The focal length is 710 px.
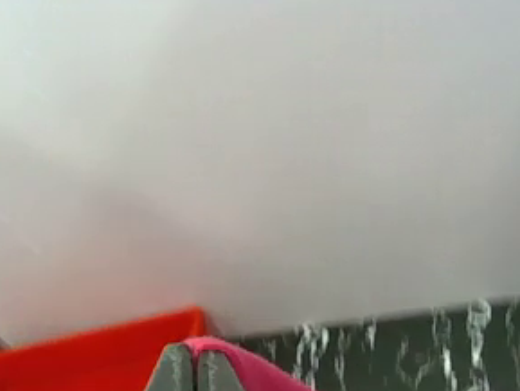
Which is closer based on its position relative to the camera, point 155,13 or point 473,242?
point 155,13

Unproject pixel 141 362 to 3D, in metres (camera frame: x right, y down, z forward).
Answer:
(-0.179, 0.251, 1.031)

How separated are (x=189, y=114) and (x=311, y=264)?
0.820ft

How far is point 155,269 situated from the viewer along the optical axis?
0.935 m

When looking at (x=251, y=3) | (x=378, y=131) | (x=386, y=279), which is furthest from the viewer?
(x=386, y=279)

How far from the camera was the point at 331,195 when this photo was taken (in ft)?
2.614

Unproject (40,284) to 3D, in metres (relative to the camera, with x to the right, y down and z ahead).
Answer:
(-0.322, 0.129, 1.004)

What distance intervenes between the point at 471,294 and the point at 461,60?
321mm

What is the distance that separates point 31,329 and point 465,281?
662 millimetres

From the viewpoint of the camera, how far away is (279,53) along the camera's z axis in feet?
2.264

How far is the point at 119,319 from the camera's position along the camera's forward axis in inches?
40.51

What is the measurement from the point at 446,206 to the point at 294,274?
214mm

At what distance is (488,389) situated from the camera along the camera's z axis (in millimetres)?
773

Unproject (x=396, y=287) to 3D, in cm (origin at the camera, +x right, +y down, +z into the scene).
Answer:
(16.7, 11.4, 87.7)

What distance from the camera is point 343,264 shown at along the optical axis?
0.866 m

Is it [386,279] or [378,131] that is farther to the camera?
[386,279]

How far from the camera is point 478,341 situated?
2.716 feet

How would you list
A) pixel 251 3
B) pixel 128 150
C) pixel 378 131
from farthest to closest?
pixel 128 150, pixel 378 131, pixel 251 3

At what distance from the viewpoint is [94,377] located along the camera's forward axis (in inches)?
41.74

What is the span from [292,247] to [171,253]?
15.9 cm

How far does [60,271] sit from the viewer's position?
0.975m

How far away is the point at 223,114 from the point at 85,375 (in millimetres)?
540

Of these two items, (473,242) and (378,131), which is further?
(473,242)
